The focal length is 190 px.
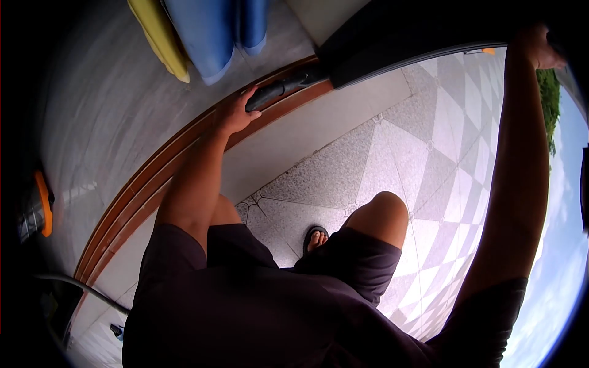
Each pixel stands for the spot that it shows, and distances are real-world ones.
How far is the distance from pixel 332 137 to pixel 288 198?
0.28 m

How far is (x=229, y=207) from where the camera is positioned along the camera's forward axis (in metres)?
0.40

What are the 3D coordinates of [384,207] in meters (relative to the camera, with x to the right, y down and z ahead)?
(0.188, 0.038, 0.432)

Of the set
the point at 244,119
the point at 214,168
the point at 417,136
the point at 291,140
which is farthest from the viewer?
the point at 417,136

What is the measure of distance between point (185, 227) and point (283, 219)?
47.9cm

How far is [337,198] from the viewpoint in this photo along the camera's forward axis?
0.76 metres

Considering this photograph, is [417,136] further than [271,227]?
Yes

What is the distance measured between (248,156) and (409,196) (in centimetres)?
81.7

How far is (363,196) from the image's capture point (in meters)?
0.80

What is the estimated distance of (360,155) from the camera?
738mm

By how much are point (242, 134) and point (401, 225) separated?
544 mm

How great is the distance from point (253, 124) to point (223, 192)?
0.25 m

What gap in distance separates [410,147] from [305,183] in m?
0.57

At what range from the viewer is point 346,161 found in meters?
0.73

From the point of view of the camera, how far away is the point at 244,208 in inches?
25.31

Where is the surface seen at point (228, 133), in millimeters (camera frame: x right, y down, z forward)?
(-175, -132, 384)

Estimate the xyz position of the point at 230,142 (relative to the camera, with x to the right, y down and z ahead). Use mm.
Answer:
(-245, -161, 563)

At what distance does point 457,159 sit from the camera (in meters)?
0.99

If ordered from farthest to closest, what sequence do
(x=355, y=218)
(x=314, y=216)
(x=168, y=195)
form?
(x=314, y=216) > (x=355, y=218) > (x=168, y=195)

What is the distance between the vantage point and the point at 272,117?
0.59m

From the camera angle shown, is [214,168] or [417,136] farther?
[417,136]

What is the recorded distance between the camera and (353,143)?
2.354 ft
